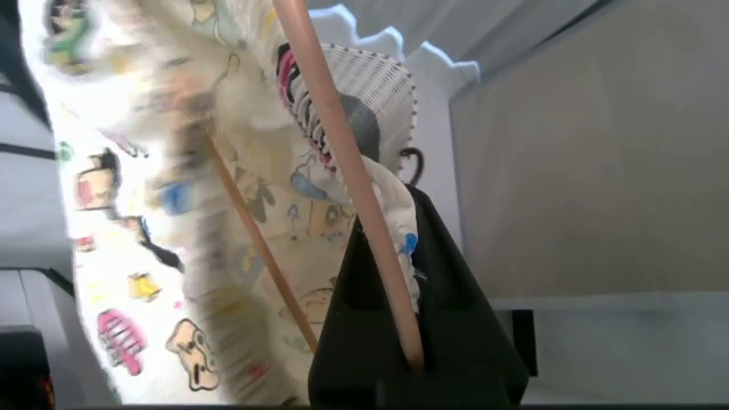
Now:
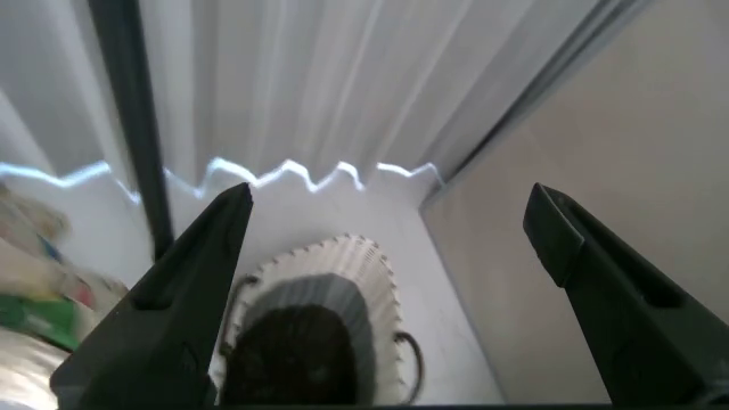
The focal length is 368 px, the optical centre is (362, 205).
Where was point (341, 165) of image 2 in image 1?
[390, 29]
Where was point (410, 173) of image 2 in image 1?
[453, 64]
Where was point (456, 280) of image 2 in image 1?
[460, 173]
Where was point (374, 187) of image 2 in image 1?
[413, 64]
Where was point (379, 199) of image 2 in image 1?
[415, 76]
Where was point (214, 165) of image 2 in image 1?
out of view
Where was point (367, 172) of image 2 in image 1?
[411, 46]
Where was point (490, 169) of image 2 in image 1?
[535, 69]
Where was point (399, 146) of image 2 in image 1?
[453, 27]
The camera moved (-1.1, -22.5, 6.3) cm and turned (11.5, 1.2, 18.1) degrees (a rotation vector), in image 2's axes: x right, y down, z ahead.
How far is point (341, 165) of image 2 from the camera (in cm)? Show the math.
Same point in image 1: (390, 29)
Lens distortion: small
Corrected for the turn = (390, 29) rotated by (-11.5, -1.2, -18.1) degrees = (340, 113)
Shift in y = 113 - 165 = -52 px
Pixels from centre = 113 - 205 = -92 px
Depth = (focal length * move down - pixels from centre * move ahead) / shift = (368 * (-22.5) - (-92) * 6.3) / (-52) = (-8280 - (-579.6)) / (-52) = -7700.4 / (-52) = 148.1 cm
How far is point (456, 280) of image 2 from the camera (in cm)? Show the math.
Same point in image 1: (460, 173)
Lens distortion: small
Corrected for the turn = (460, 173) rotated by (-11.5, -1.2, -18.1) degrees = (448, 218)
Shift in y = 218 - 280 = -62 px
Pixels from centre = 218 - 205 = 13 px
Depth = (focal length * move down - pixels from centre * move ahead) / shift = (368 * (-22.5) - 13 * 6.3) / (-62) = (-8280 - 81.9) / (-62) = -8361.9 / (-62) = 134.9 cm
